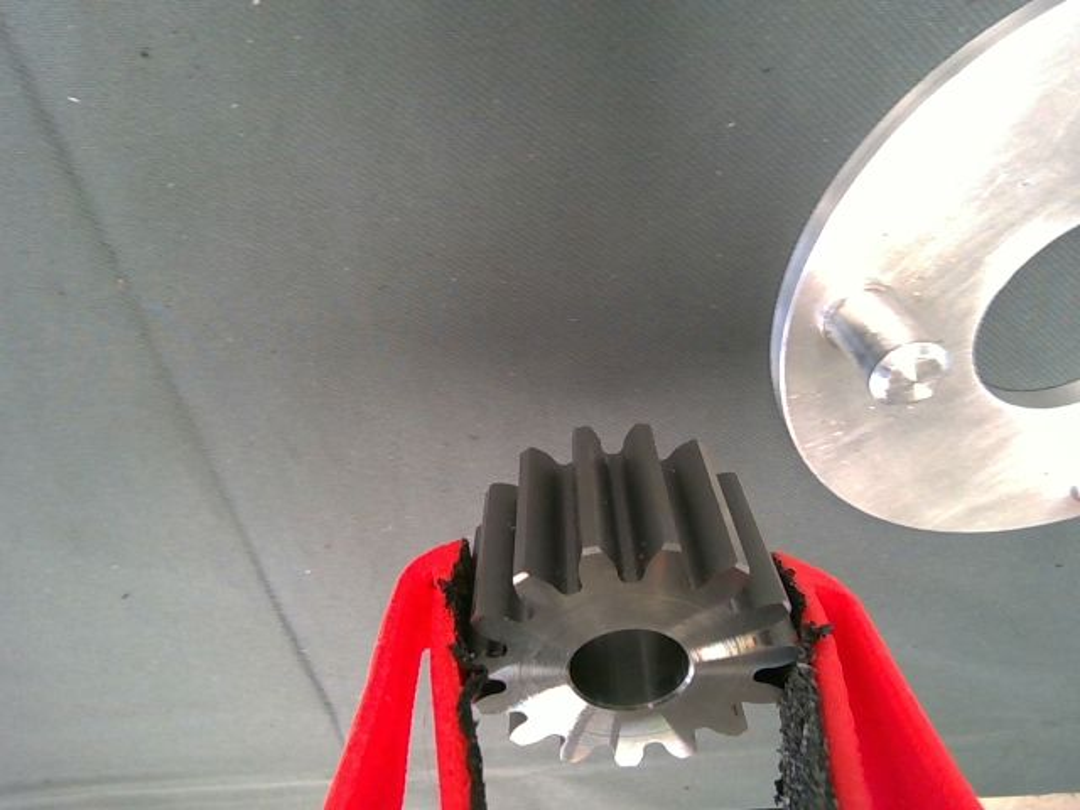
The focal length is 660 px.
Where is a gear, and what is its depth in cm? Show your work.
Position in the image: (631, 611)
Endpoints: (473, 606), (782, 585)
Size in pixels = √((782 − 473)² + (606 − 585)²) = 310 px
Real size ≈ 3.7 cm
Distance = focal length × real size / size in pixels = 660 × 3.7 / 310 = 7.9 cm
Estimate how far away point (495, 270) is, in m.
0.137
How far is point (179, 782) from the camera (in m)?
0.263
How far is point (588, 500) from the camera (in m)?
0.080
